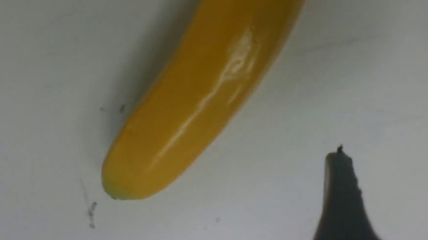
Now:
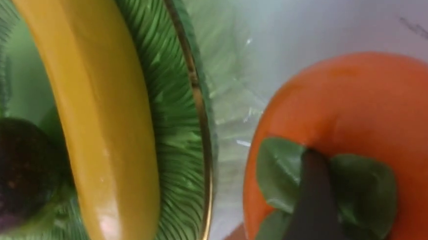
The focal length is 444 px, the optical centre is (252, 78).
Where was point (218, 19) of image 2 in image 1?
out of view
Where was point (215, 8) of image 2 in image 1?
out of view
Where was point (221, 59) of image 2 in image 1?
out of view
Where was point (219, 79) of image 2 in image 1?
out of view
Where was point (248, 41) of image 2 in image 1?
out of view
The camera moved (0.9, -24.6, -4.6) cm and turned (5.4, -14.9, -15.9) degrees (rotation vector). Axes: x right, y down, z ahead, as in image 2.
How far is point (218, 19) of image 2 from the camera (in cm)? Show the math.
Same point in image 1: out of view, so can't triangulate
Estimated depth ~ 18.0 cm
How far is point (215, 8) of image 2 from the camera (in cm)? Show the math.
Same point in image 1: out of view, so can't triangulate
Estimated depth ~ 18.0 cm
